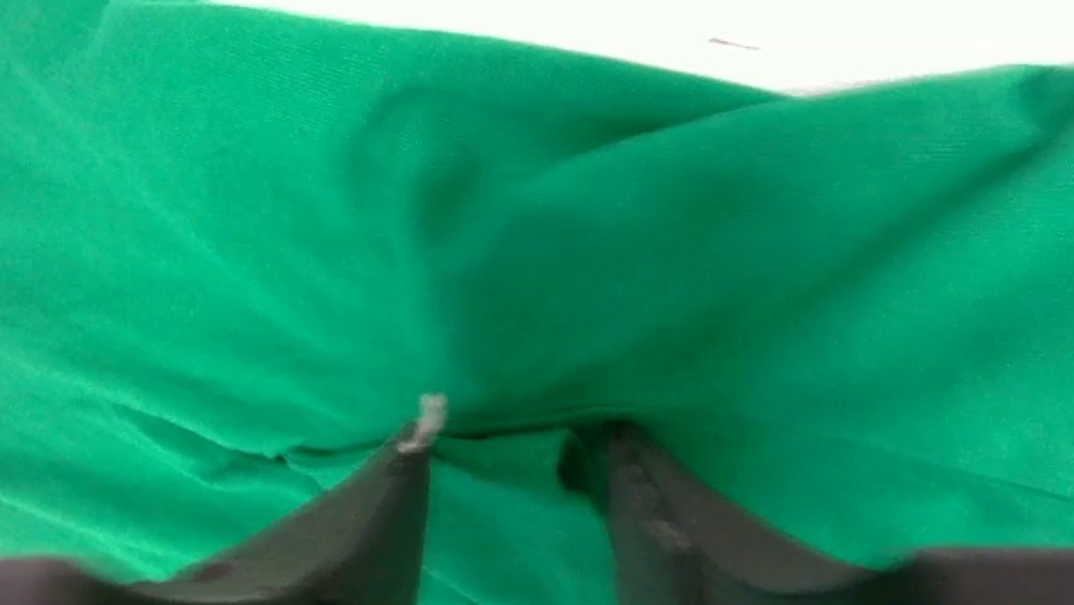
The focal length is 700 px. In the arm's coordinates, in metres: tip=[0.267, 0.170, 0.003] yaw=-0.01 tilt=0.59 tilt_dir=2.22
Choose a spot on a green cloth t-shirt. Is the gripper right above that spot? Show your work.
Green cloth t-shirt: at (238, 231)
Where the gripper would land: (520, 430)
Offset right in the picture ≈ -0.065 m
Offset up in the picture ≈ 0.040 m
Picture right, in the arm's axes = (cos(yaw), sin(yaw)) = (cos(-0.01), sin(-0.01)) = (1.000, -0.010)
Picture up, in the arm's axes = (-sin(yaw), cos(yaw)) = (0.010, 1.000)
Move = offset right · picture right + offset up · picture up = -0.065 · (1.000, -0.010) + 0.040 · (0.010, 1.000) = (-0.065, 0.041) m
Target = tip + move = (0.267, 0.170) + (-0.065, 0.041) = (0.202, 0.211) m
Distance to move = √((-0.065)² + 0.041²) = 0.077 m
Lined up (within 0.02 m)? 0.077 ≥ 0.02, so no
